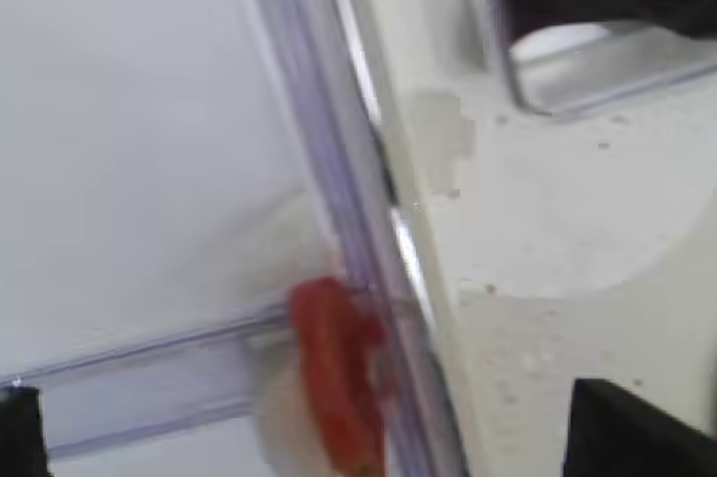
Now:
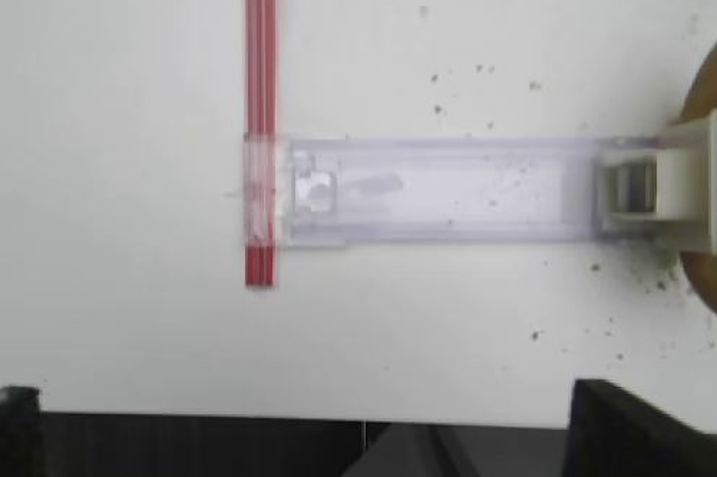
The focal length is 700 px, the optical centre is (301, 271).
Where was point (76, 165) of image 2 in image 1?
out of view
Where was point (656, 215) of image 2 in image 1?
out of view
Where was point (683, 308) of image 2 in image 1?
out of view
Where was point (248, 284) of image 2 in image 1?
out of view
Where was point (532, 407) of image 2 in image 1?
out of view
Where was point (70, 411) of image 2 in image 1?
out of view
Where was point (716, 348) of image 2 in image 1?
out of view
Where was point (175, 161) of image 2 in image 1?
out of view
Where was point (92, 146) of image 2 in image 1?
out of view
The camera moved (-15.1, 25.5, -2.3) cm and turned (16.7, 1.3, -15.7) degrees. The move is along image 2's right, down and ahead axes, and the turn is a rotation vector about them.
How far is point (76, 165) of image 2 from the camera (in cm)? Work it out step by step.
In image 1: out of view, so can't triangulate
Depth ≈ 25.5 cm
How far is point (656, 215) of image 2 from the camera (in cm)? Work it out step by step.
In image 1: out of view, so can't triangulate
Depth ≈ 20.3 cm
